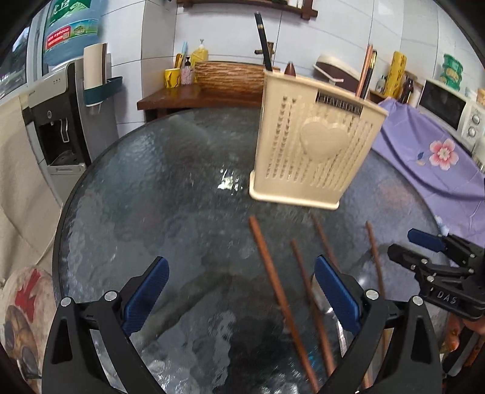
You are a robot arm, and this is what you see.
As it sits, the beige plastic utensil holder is 154 millimeters tall.
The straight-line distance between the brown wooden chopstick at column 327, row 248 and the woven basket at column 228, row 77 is 669 millimeters.
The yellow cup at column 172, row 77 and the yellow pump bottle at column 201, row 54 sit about 211 millimeters from each other.
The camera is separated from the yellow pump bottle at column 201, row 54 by 752 millimeters.
